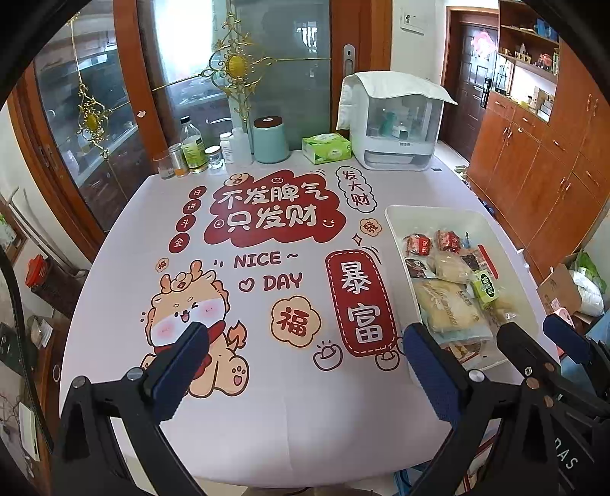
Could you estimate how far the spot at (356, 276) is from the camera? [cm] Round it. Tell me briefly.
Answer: Along the camera's viewing axis, the spot at (356, 276) is 40 cm out.
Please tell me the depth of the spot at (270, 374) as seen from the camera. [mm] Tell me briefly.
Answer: The spot at (270, 374) appears at a camera distance of 302 mm.
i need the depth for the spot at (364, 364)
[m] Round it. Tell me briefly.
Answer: From the viewpoint of this photo, the spot at (364, 364) is 0.31 m away.
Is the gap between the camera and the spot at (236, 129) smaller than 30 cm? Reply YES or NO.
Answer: NO
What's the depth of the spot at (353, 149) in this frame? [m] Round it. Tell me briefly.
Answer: Along the camera's viewing axis, the spot at (353, 149) is 0.63 m out.
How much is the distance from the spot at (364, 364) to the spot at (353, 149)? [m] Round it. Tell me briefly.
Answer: The real-world distance between the spot at (364, 364) and the spot at (353, 149) is approximately 0.58 m.
